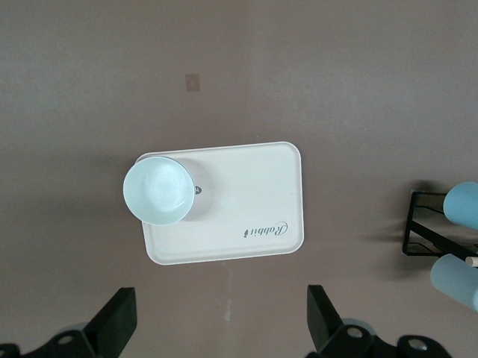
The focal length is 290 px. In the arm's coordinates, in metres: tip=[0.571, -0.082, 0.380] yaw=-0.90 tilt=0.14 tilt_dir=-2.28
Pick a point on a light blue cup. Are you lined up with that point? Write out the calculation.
Light blue cup: pixel (158, 186)
Going straight down, the gripper lands at: (230, 170)
Gap right in the image ≈ -0.130 m
Gap up in the image ≈ -0.022 m
Image right, in the arm's axes = (cos(yaw), sin(yaw)) = (cos(-0.90), sin(-0.90)) = (0.622, -0.783)
Image up, in the arm's axes = (-sin(yaw), cos(yaw)) = (0.783, 0.622)
Move = gap right · image right + gap up · image up = -0.130 · (0.622, -0.783) + (-0.022) · (0.783, 0.622) = (-0.098, 0.088) m
Goal = tip + move = (0.571, -0.082) + (-0.098, 0.088) = (0.473, 0.006) m
Distance to move = √((-0.098)² + 0.088²) = 0.132 m
Lined up (within 0.02 m)? 0.132 ≥ 0.02, so no
